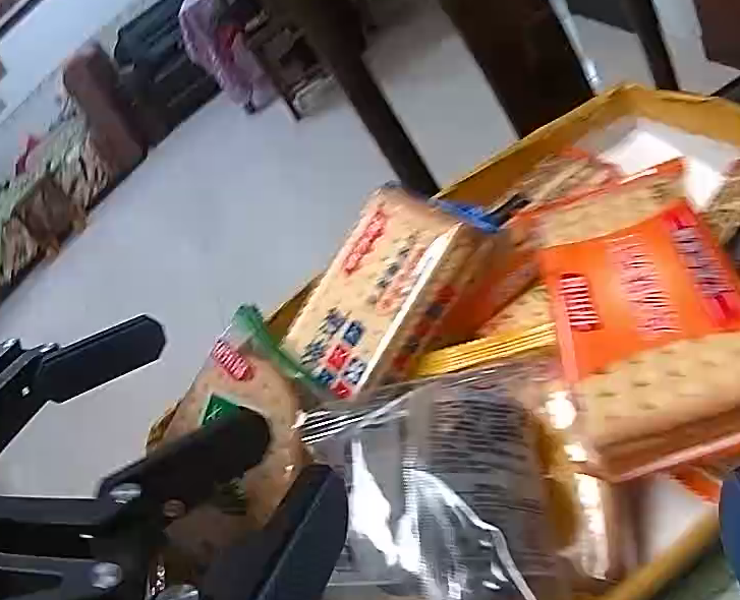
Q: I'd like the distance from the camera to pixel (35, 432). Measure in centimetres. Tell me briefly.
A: From where the picture was taken, pixel (35, 432) is about 238.9 centimetres away.
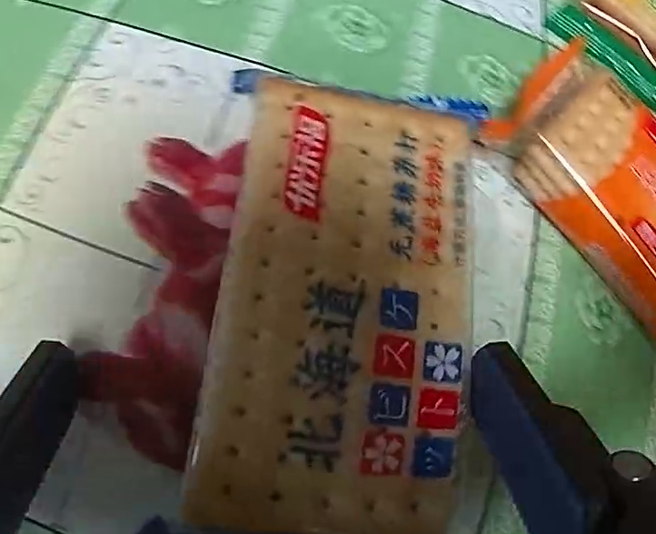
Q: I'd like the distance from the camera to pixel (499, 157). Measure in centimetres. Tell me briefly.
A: From where the picture was taken, pixel (499, 157) is about 15.9 centimetres away.
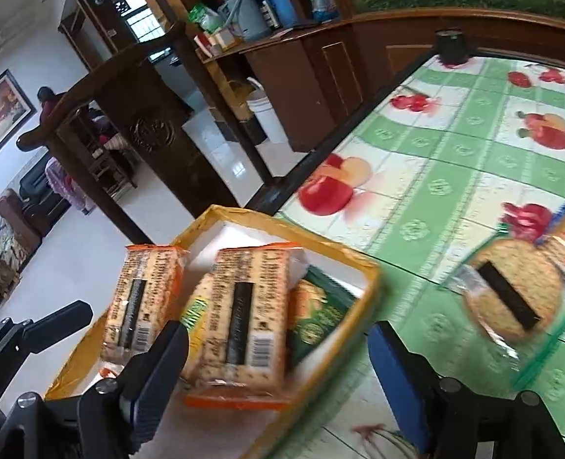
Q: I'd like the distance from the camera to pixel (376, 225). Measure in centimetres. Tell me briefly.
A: From where the picture was taken, pixel (376, 225) is about 25.1 centimetres away.
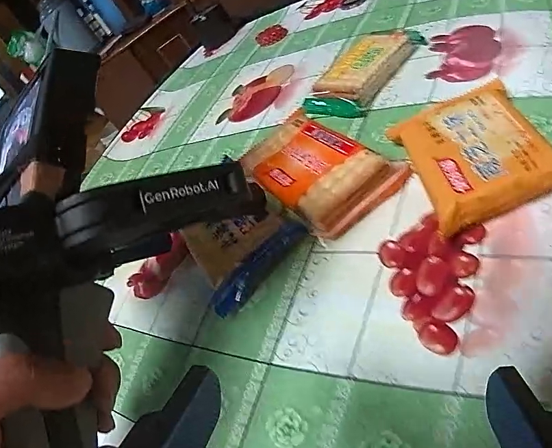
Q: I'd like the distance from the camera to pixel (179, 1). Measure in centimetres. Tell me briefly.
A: From where the picture was taken, pixel (179, 1) is about 130.1 centimetres away.
